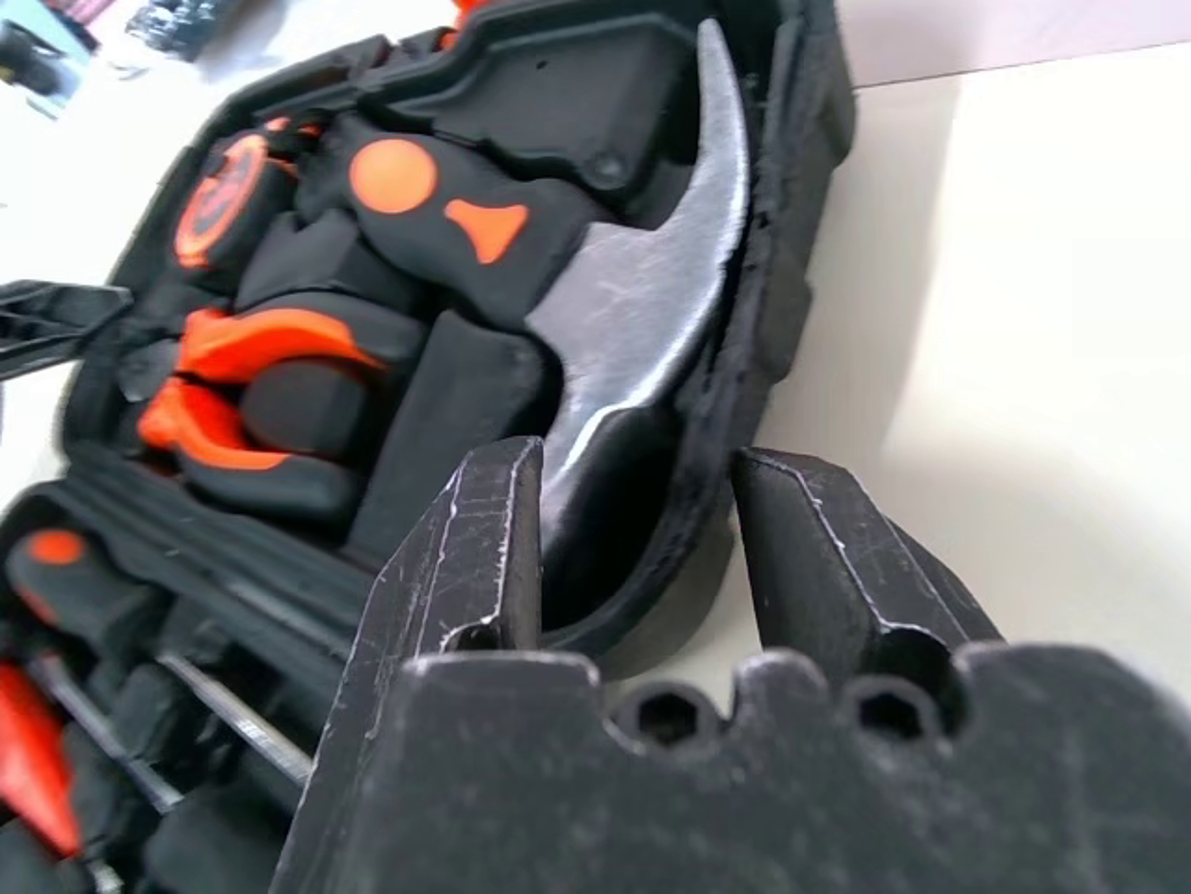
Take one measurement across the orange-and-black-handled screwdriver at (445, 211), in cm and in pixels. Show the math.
True span ~ 3.2 cm
Opposite edges: (408, 272), (481, 155)
Apparent span = sqrt((481 - 408)**2 + (272 - 155)**2) = 138 px
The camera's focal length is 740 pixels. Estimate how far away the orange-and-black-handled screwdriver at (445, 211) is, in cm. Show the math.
Depth = focal length * true span / apparent span = 740 * 3.2 / 138 = 17.2 cm
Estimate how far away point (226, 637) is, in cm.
16.2
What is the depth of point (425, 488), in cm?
14.2
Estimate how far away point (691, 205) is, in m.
0.130
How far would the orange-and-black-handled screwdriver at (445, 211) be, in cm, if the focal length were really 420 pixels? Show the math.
Depth = focal length * true span / apparent span = 420 * 3.2 / 138 = 9.7 cm
